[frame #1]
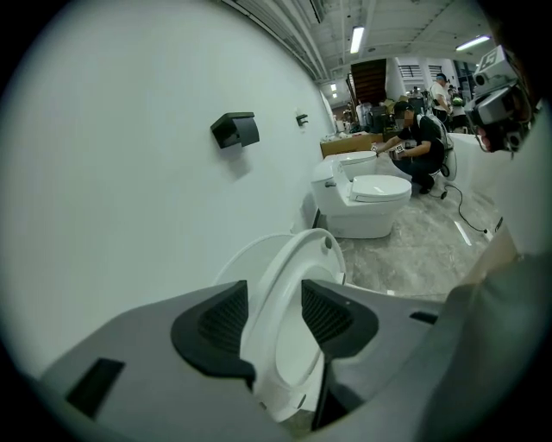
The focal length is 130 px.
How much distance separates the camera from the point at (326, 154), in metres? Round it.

2.06 m.

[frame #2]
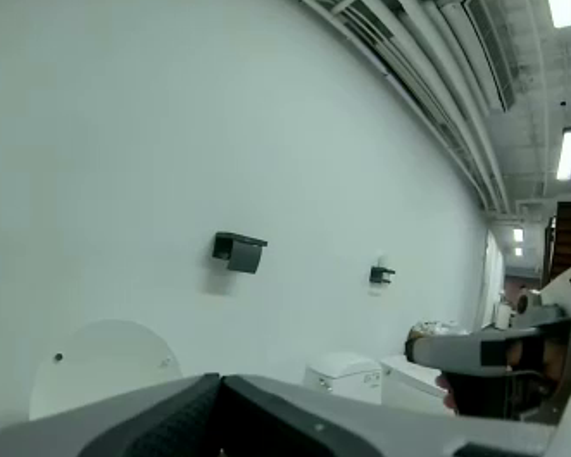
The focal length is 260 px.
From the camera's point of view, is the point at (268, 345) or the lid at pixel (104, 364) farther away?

The point at (268, 345).

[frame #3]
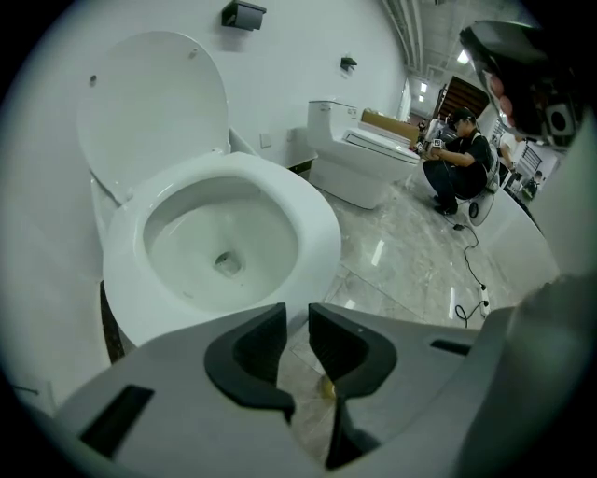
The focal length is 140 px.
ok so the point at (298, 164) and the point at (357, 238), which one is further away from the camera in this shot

The point at (298, 164).

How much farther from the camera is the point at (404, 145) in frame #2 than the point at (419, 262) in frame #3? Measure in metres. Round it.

1.44 m.

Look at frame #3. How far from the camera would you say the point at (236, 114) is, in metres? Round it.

0.56 m.

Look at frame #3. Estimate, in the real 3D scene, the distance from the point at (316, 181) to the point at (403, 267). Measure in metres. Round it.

0.86 m.

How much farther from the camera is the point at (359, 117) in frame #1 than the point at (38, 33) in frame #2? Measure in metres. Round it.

3.58 m.

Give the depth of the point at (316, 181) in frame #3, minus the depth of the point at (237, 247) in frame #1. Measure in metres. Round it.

0.57 m.

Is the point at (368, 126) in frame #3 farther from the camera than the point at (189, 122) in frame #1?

Yep.

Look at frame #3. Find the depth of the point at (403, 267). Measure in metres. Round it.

0.63 m.

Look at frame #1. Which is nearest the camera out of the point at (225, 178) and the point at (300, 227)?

The point at (225, 178).

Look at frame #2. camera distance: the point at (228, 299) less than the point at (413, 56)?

Yep.

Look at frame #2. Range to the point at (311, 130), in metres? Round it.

1.31 m.

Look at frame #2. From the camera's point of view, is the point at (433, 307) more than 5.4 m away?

Nope.

